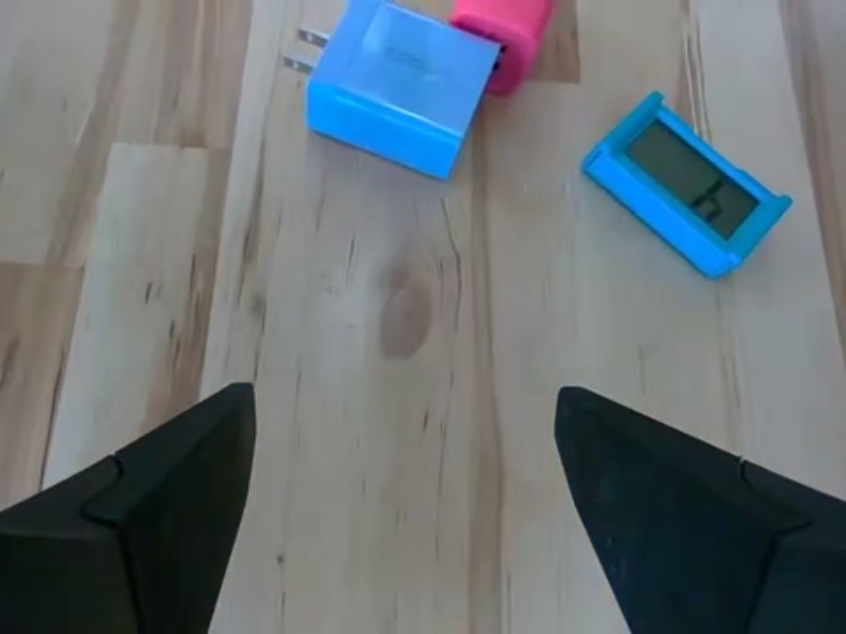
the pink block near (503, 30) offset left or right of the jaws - right by 4.0 cm
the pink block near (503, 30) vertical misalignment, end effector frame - up by 8.2 cm
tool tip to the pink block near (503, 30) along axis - 11.8 cm
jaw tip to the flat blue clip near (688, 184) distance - 15.7 cm
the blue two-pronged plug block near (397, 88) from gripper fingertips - 12.3 cm
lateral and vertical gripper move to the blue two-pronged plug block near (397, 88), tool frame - right by 0.4 cm / up by 6.3 cm
